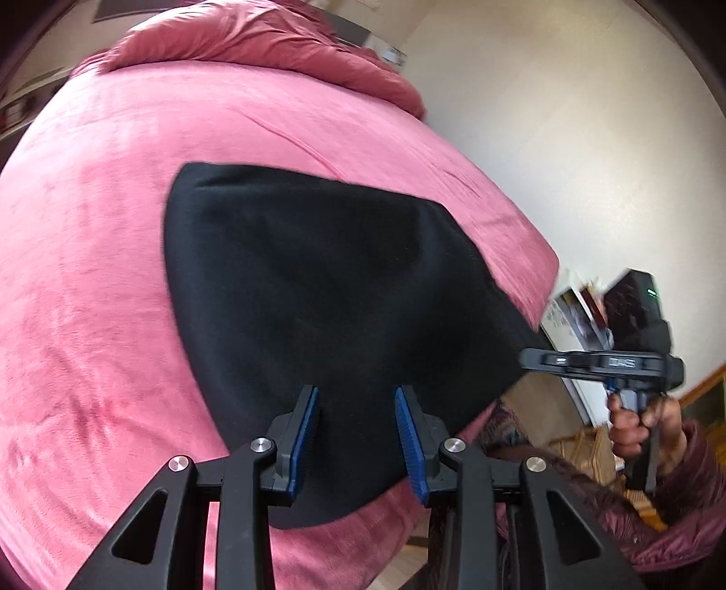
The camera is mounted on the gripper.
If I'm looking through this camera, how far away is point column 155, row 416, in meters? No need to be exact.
0.14

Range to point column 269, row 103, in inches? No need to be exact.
18

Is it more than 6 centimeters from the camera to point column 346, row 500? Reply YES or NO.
YES.

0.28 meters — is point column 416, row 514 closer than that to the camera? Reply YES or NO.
YES.

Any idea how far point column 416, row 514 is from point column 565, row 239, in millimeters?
1823

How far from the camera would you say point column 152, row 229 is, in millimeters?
193

